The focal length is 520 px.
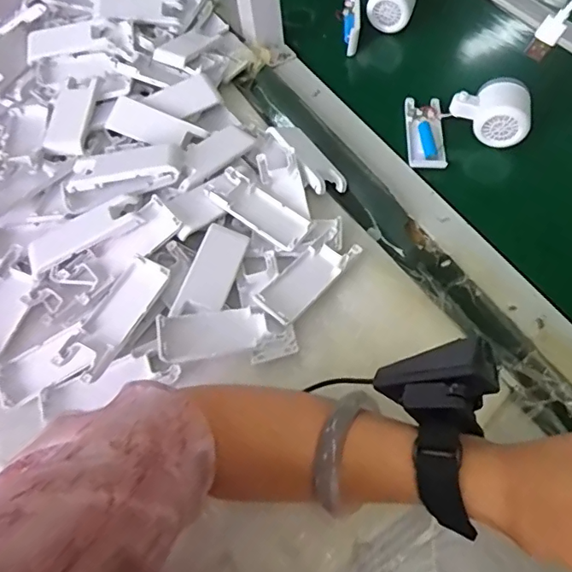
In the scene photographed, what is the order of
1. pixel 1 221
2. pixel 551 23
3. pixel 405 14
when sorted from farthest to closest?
pixel 405 14 > pixel 1 221 > pixel 551 23

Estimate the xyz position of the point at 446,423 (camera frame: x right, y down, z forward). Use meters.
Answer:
(0.089, 0.076, 0.289)

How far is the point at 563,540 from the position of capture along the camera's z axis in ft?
0.796

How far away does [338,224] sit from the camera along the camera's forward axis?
481 mm

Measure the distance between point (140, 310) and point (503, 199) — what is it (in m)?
0.406

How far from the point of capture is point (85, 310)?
45.3 centimetres

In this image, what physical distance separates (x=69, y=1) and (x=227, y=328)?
504 millimetres

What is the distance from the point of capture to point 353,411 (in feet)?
1.048

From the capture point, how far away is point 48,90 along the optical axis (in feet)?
1.944

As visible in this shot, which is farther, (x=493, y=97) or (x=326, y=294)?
(x=493, y=97)

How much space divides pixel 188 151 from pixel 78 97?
0.142 metres

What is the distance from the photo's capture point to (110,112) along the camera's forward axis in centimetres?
54.7

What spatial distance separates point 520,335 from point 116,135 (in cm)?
44.2

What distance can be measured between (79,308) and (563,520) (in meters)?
0.379

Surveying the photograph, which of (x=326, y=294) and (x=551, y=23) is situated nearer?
(x=551, y=23)

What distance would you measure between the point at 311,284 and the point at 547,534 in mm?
259

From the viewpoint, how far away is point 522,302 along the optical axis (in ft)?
1.466

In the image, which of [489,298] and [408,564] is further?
[489,298]

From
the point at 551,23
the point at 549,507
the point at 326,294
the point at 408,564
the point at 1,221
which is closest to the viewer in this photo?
the point at 549,507

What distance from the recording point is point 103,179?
1.613 feet

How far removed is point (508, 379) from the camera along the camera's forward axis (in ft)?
1.349

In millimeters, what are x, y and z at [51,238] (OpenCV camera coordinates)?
(-207, -44, 484)

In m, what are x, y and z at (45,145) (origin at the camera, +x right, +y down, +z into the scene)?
(-0.235, -0.140, 0.524)
